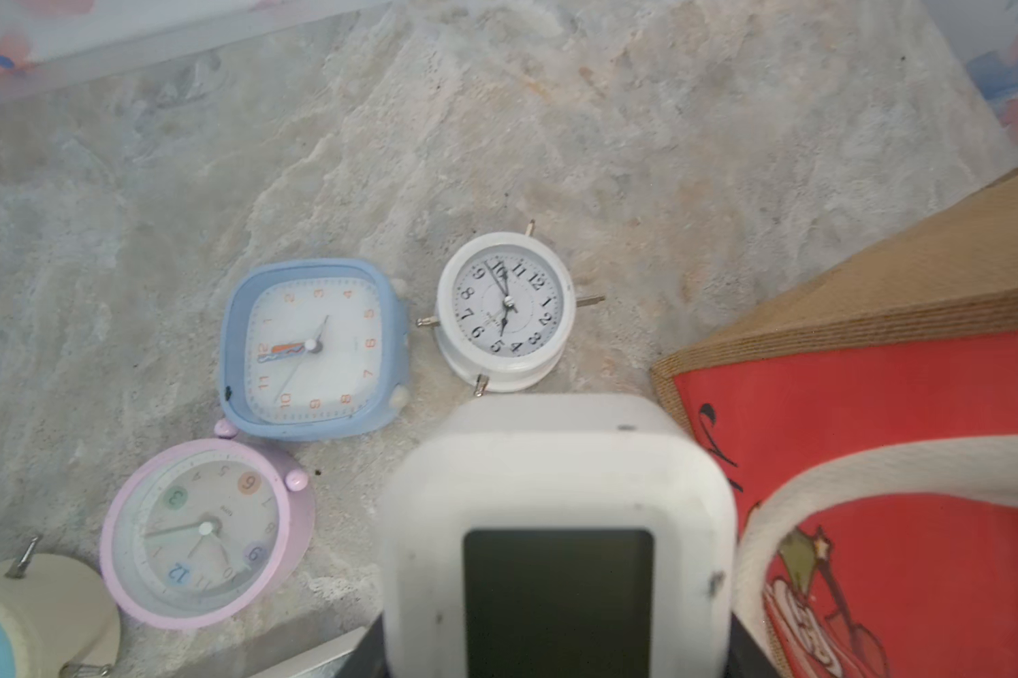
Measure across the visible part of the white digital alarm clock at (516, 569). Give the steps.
Physical span ≈ 5.0 cm
Endpoints: (381, 569), (730, 569)
Span in pixels = 730 − 381 = 349 px
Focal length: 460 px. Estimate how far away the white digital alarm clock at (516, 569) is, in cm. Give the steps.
Distance = focal length × physical span / span in pixels = 460 × 5.0 / 349 = 6.6 cm
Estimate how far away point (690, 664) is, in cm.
6.8
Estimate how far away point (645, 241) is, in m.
0.340
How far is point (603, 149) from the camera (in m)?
0.350
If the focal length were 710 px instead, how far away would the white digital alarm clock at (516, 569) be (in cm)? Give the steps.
Distance = focal length × physical span / span in pixels = 710 × 5.0 / 349 = 10.2 cm
